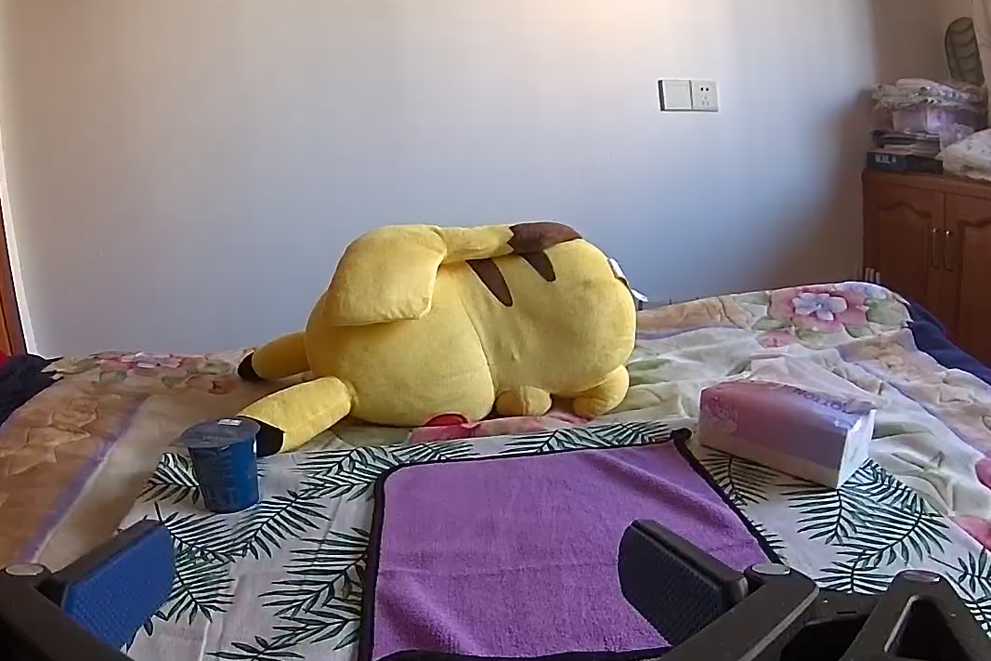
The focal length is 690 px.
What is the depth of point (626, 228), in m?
1.678
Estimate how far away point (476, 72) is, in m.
1.577
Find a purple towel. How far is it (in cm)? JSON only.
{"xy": [495, 559], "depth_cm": 44.8}
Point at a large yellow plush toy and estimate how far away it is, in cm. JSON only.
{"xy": [428, 320], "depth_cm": 71.8}
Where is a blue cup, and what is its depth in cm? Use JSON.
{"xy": [221, 445], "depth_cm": 53.1}
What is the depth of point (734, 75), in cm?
154.9
